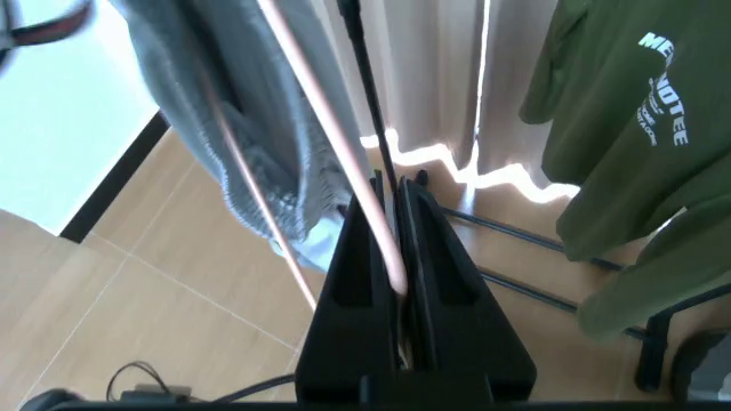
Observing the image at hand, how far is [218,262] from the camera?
1313 millimetres

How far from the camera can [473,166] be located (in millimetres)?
1196

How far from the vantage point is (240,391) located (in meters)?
1.11

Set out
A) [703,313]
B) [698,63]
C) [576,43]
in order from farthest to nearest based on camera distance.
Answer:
[703,313], [576,43], [698,63]

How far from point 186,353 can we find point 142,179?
78.5 cm

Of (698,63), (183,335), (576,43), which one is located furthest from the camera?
(183,335)

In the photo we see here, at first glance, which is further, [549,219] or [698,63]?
[549,219]

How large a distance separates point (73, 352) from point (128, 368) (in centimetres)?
25.3

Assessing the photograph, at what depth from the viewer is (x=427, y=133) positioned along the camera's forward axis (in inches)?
47.76

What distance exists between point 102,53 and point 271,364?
1395 mm

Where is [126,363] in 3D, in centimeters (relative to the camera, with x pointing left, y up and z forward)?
(79.2, -53.9, 124.4)

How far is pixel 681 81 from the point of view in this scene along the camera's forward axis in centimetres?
36.1

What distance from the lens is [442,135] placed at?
47.07 inches

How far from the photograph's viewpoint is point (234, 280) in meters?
1.27

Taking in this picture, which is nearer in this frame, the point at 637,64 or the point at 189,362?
the point at 637,64

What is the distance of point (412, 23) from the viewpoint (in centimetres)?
81.5

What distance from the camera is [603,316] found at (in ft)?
2.11

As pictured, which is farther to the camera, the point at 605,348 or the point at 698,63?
the point at 605,348

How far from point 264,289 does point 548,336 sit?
0.86 metres

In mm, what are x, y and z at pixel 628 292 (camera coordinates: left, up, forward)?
(-397, -131, 543)

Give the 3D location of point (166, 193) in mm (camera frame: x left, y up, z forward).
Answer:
(793, 45, 1511)

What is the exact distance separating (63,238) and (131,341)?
2.023 ft

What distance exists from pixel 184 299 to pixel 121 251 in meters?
0.38
